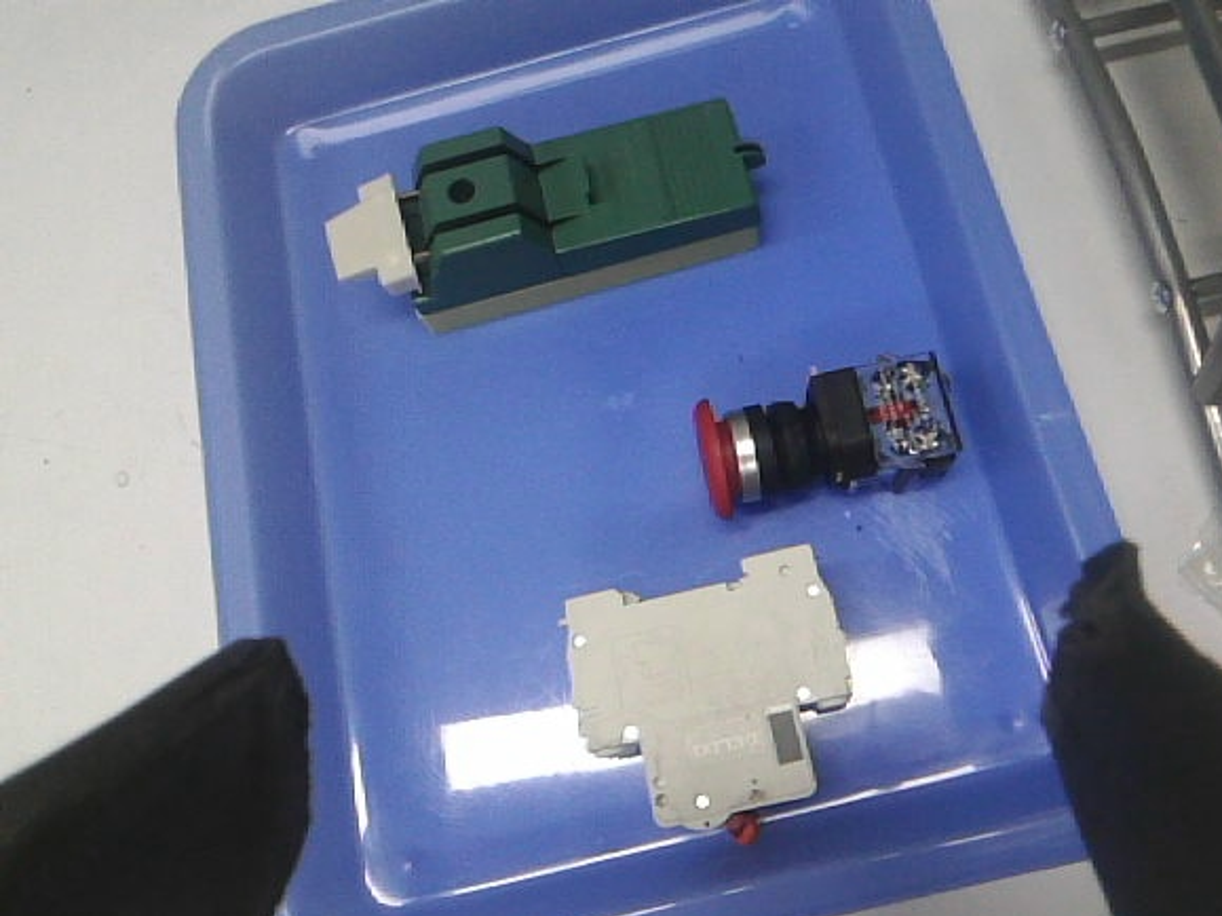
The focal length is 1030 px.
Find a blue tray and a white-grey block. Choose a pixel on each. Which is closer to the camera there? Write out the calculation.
Blue tray: pixel (317, 526), depth ≈ 33.9 cm
White-grey block: pixel (708, 684), depth ≈ 28.0 cm
Depths: 28.0 < 33.9
Answer: white-grey block
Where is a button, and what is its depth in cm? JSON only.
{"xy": [834, 433], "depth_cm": 30.5}
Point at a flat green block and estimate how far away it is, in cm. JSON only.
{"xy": [570, 214], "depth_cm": 33.1}
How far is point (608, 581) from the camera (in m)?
0.327
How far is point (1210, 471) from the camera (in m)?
0.326
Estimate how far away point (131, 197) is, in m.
0.392
